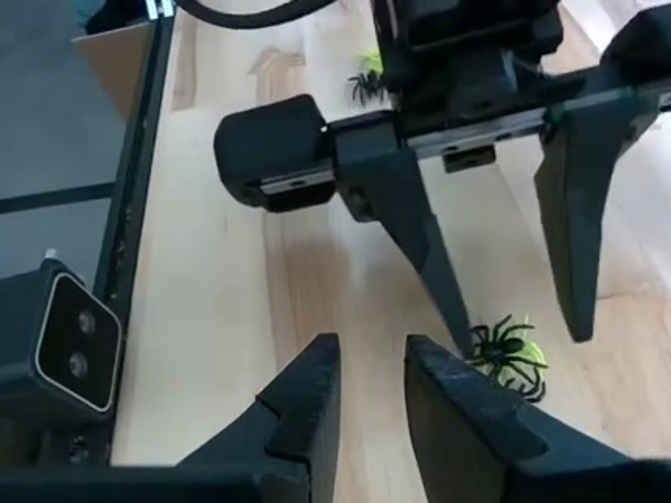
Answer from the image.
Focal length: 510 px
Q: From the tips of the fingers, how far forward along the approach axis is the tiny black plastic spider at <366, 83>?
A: 23.5 centimetres in the pointing direction.
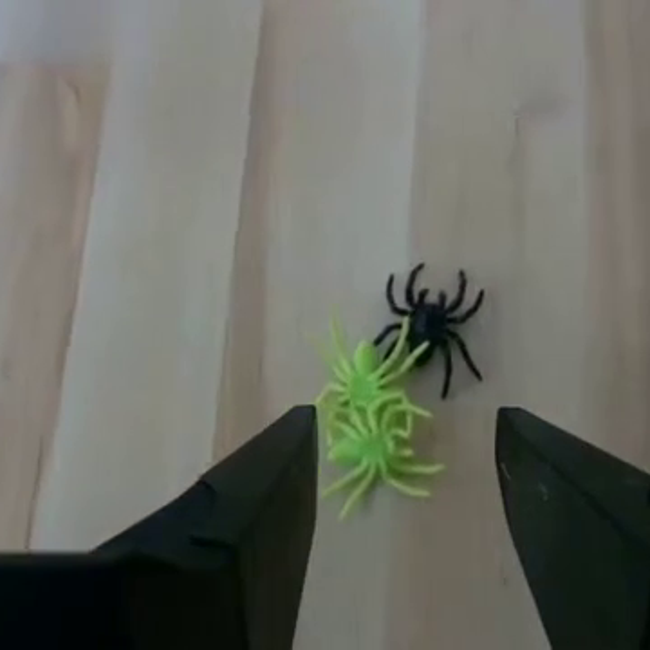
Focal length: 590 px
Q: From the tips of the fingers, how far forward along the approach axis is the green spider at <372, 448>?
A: 2.6 centimetres in the pointing direction.
